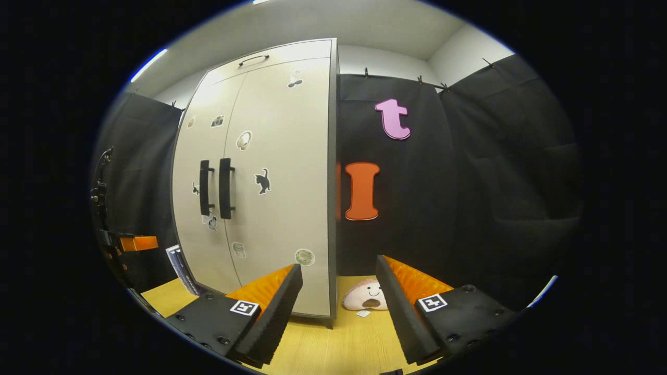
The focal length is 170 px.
Q: distance between the plush toy at pixel (x=366, y=298) and the point at (x=370, y=270)? No need to be exact. Say it as you would aloud. -> Thirty-six centimetres.
Give the depth of the plush toy at pixel (x=366, y=298) relative to the camera. No need to be exact. Say it as you would aloud. -> Forty-eight centimetres.
How much more depth does the point at (x=448, y=175) have than the point at (x=328, y=158)? No need to be exact. Say it as you would aloud. -> Forty-eight centimetres.
Work out how far the point at (x=322, y=220) is from the camera's viewpoint. No need to be exact. Say it as you would aloud. -> Thirty-three centimetres.
How far is the point at (x=207, y=239) from me, looking through this camera? No need to be exact. Say it as you would aloud. -> Thirty-five centimetres.
